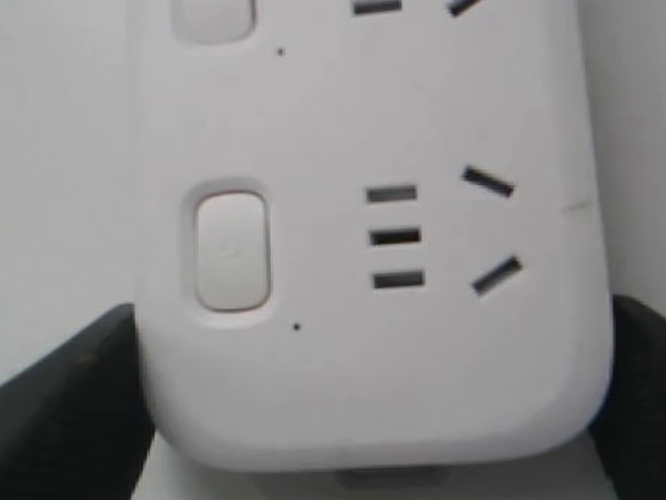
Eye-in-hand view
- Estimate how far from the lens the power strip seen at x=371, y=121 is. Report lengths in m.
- About 0.103 m.
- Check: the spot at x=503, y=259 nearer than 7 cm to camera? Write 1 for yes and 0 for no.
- 0
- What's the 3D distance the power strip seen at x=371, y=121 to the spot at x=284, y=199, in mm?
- About 17 mm.
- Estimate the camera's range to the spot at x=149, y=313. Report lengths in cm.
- About 10.8 cm.
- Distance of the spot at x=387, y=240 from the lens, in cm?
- About 10.3 cm.
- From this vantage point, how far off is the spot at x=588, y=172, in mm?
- About 100 mm.
